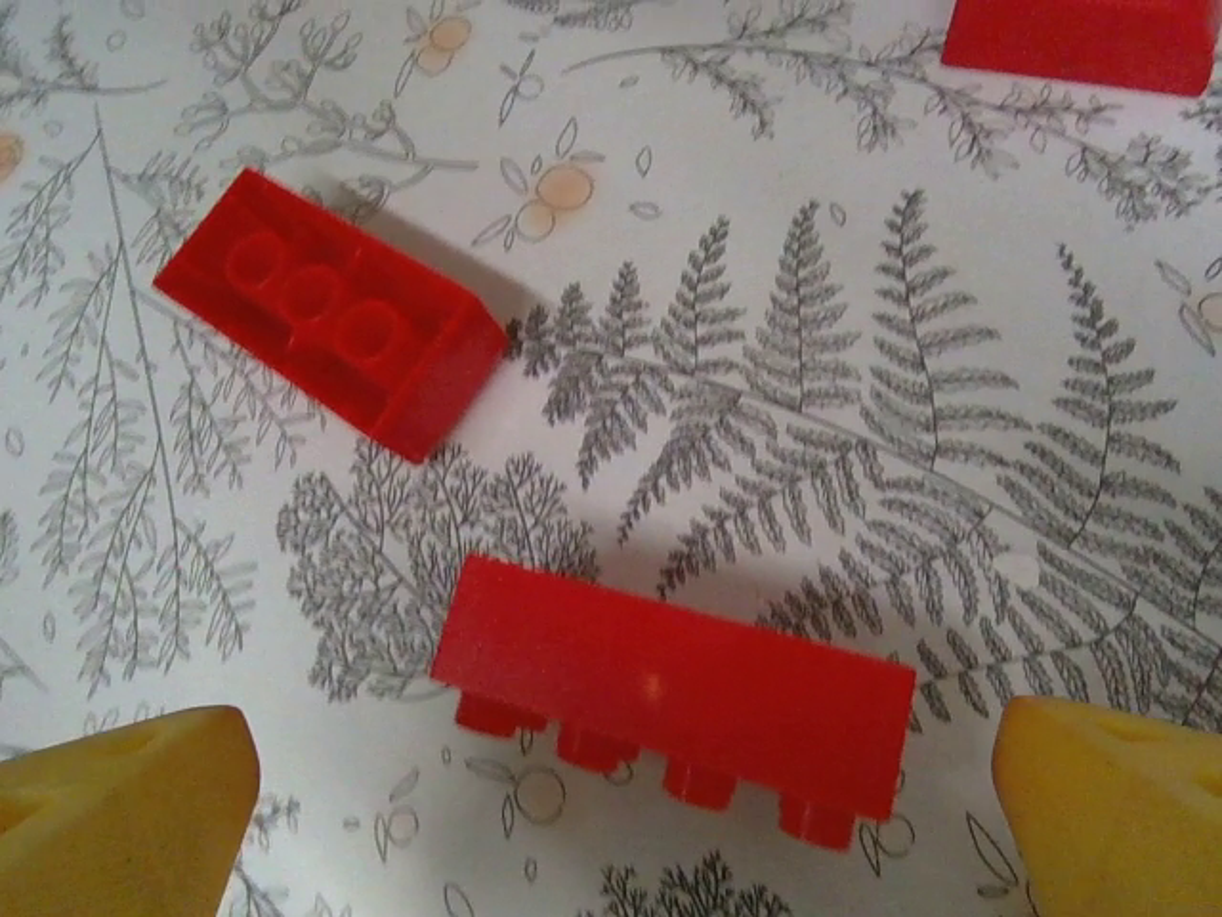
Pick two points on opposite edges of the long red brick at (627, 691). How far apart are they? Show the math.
Actual size ≈ 6.3 cm
Edge pixels: (439, 641), (900, 765)
Apparent size = √((900 − 439)² + (765 − 641)²) = 477 px
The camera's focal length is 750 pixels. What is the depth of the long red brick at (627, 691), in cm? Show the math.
Depth = focal length × actual size / apparent size = 750 × 6.3 / 477 = 9.9 cm
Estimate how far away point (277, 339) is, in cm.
14.5
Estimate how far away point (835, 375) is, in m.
0.14
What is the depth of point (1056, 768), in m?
0.08
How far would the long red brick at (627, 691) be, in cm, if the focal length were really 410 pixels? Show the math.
Depth = focal length × actual size / apparent size = 410 × 6.3 / 477 = 5.4 cm
